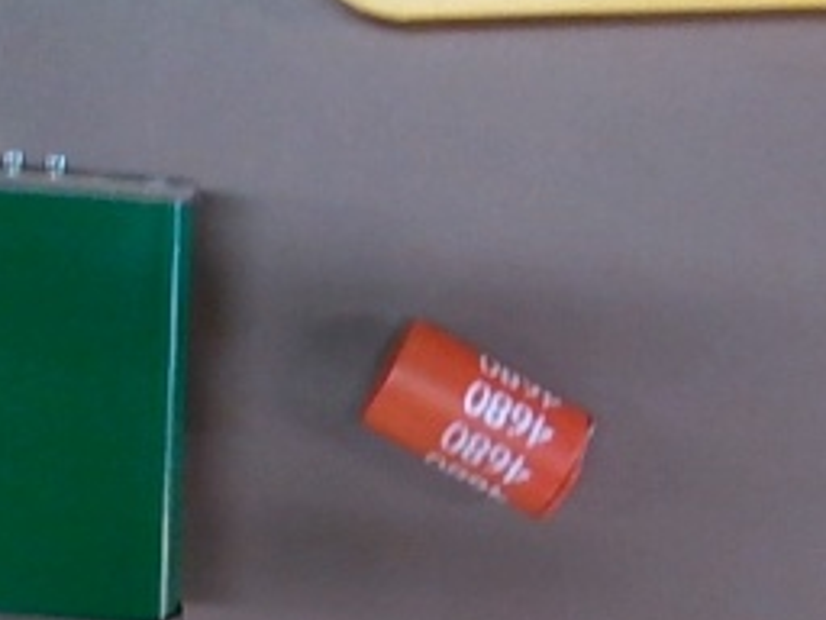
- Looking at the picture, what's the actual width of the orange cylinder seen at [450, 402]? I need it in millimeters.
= 45
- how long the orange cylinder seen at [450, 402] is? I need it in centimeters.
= 8
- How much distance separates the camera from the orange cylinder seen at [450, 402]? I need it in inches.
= 18
